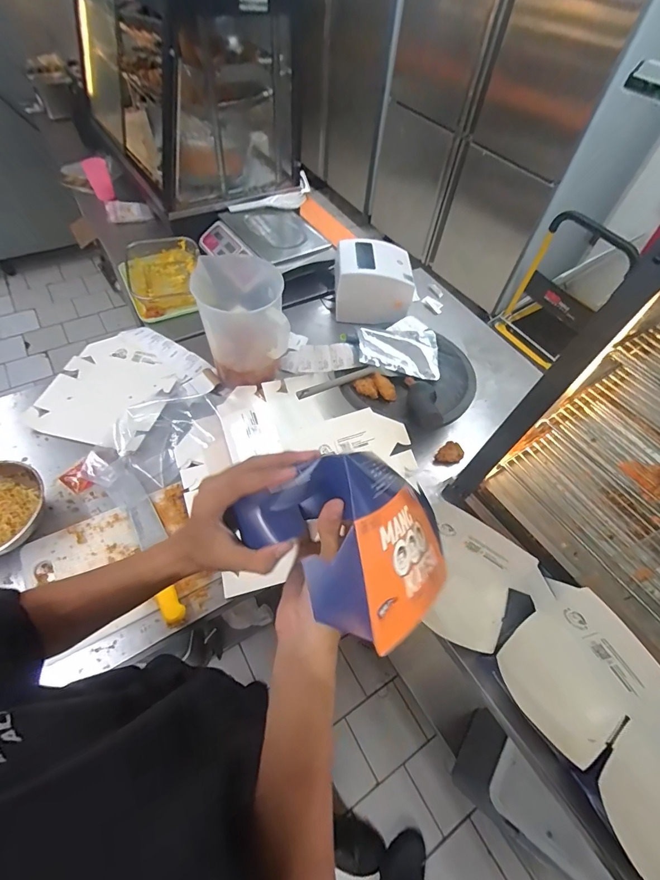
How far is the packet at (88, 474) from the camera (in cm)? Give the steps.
Opposite edges: (70, 491), (116, 454)
Real size ~ 12.4 cm
Apparent size = sqrt((116 - 70)**2 + (491 - 454)**2) = 59 px
Focal length ~ 390 px
Distance = focal length * real size / apparent size = 390 * 12.4 / 59 = 82.0 cm
